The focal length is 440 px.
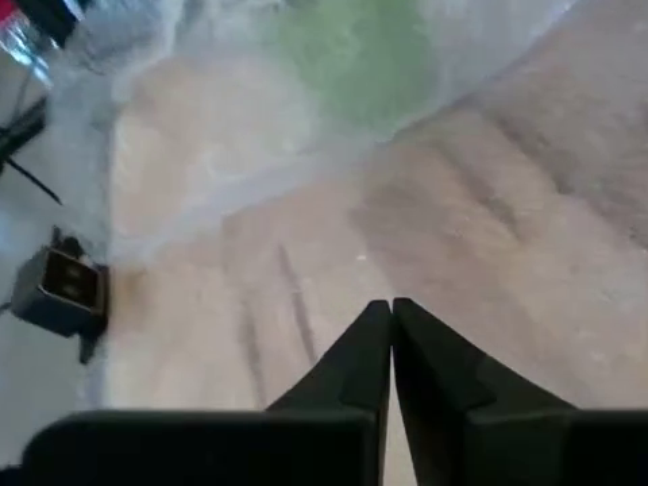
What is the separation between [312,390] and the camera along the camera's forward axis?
0.202 feet

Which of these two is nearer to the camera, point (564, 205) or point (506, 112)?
point (564, 205)

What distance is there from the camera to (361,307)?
218 mm

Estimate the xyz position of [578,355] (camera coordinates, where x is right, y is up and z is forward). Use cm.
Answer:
(9.6, -4.3, 15.8)

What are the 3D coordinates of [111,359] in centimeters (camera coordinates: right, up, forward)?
(-13.7, -7.6, 29.3)

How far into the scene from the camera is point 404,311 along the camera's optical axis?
93 millimetres

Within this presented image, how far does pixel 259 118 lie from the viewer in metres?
0.360

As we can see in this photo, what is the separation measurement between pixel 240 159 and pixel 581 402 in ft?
0.904

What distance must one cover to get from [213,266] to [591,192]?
8.68 inches

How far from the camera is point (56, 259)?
1.006 feet

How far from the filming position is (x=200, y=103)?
0.427m

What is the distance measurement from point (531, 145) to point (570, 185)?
1.31 inches

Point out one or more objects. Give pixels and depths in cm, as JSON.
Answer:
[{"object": "mug", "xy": [357, 56], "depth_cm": 34.0}]

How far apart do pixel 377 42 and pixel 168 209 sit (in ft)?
0.688

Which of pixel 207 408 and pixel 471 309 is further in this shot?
pixel 207 408

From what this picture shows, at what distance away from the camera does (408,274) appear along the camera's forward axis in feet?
0.703

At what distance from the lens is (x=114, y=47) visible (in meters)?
0.598

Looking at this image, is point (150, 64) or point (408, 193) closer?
point (408, 193)
